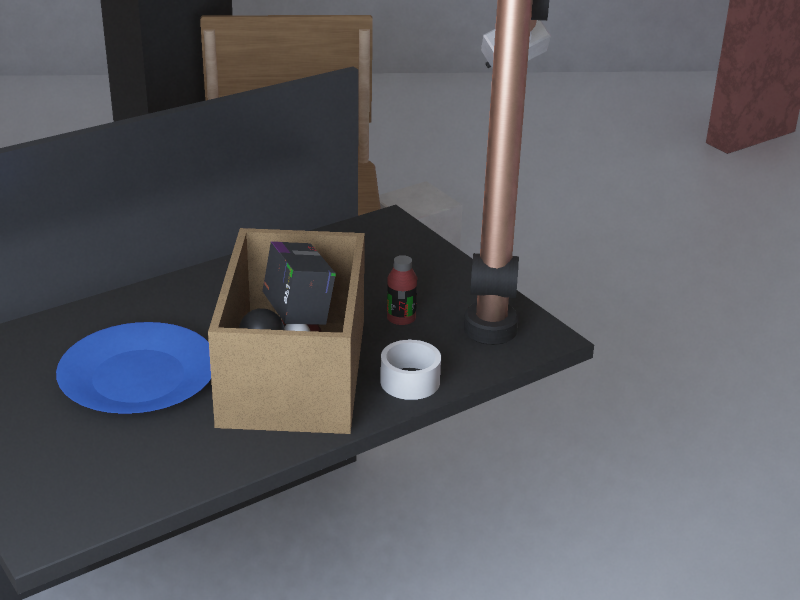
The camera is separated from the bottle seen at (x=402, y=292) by 2.06 metres.
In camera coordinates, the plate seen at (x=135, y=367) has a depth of 1.97 metres.
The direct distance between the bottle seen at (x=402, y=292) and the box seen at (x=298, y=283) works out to 0.27 metres.
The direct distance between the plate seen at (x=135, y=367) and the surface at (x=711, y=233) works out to 2.45 metres.
